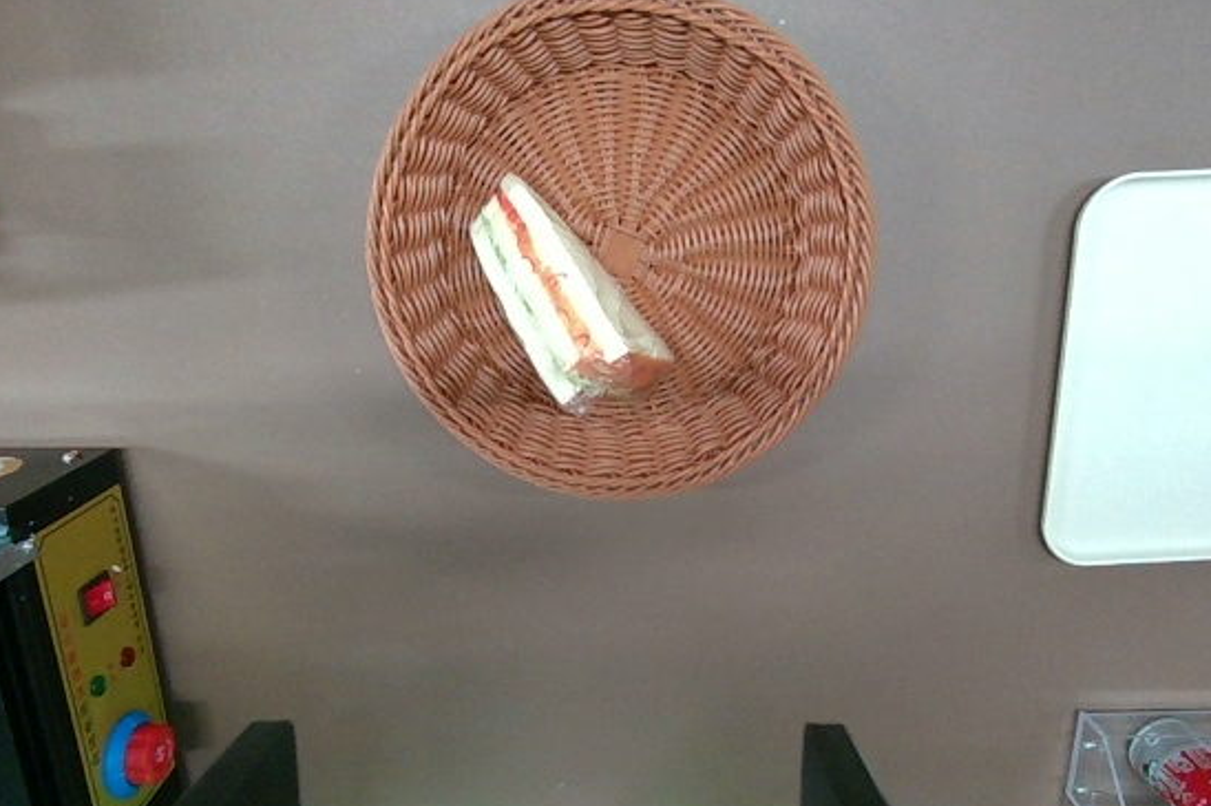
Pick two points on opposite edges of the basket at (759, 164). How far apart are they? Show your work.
Real size ≈ 29.1 cm
Edges: (367, 270), (871, 207)
Size in pixels = sqrt((871 - 367)^2 + (270 - 207)^2) = 508 px
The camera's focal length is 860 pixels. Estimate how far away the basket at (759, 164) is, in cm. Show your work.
Depth = focal length * real size / size in pixels = 860 * 29.1 / 508 = 49.3 cm
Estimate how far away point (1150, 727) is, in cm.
65.0
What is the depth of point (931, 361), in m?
0.569
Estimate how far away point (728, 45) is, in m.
0.464
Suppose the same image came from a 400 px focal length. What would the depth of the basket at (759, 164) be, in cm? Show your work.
Depth = focal length * real size / size in pixels = 400 * 29.1 / 508 = 22.9 cm
